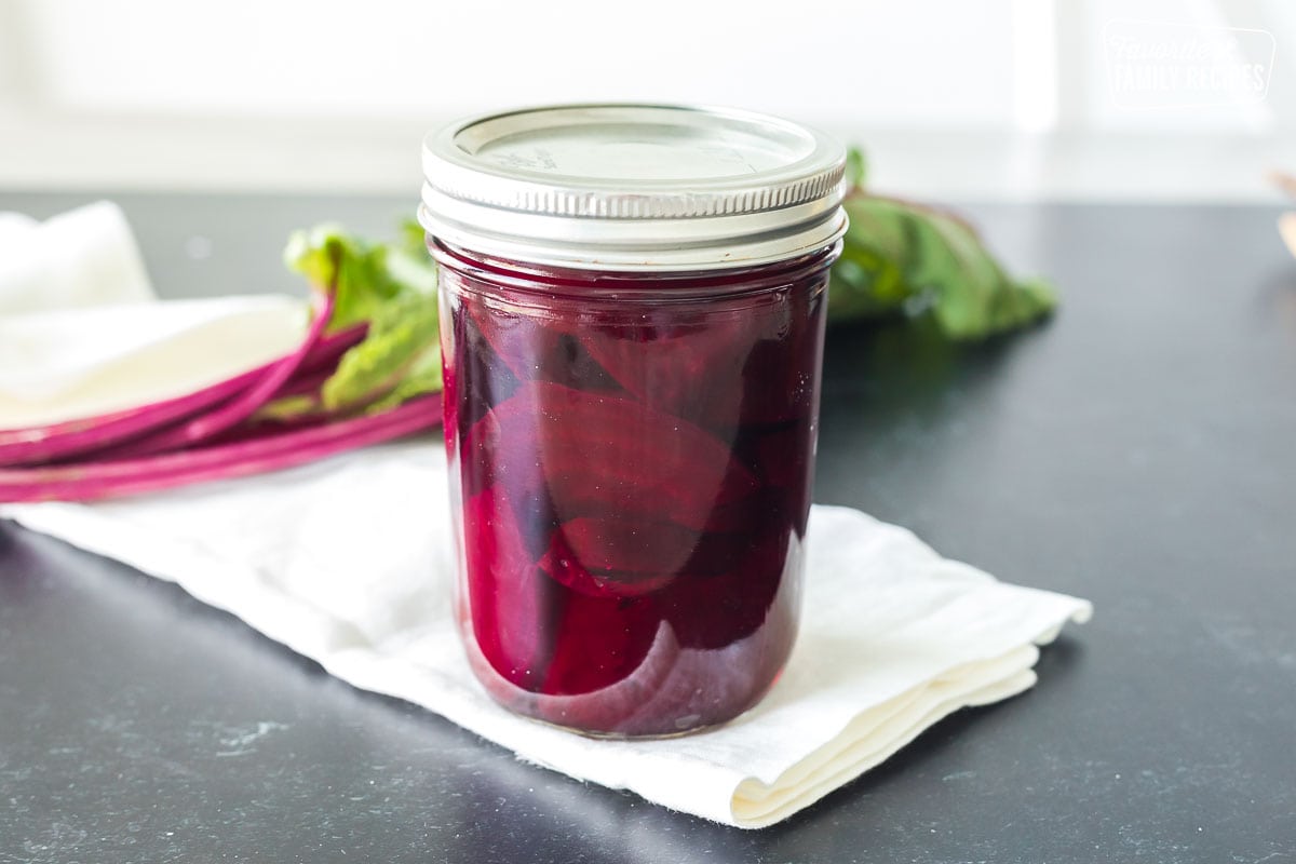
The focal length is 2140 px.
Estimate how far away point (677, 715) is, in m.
0.47
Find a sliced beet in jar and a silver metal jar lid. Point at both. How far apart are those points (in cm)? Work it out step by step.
Sliced beet in jar: at (633, 401), depth: about 44.1 cm
Silver metal jar lid: at (633, 187), depth: about 42.2 cm
Gap across the image: about 4.2 cm
Depth gap = 44.1 - 42.2 = 1.9 cm
Total distance = sqrt(gap across the image^2 + depth gap^2) = sqrt(4.2^2 + 1.9^2) = 4.6 cm
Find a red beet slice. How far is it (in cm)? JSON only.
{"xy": [605, 456], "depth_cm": 44.7}
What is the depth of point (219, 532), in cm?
56.8
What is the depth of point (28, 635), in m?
0.54
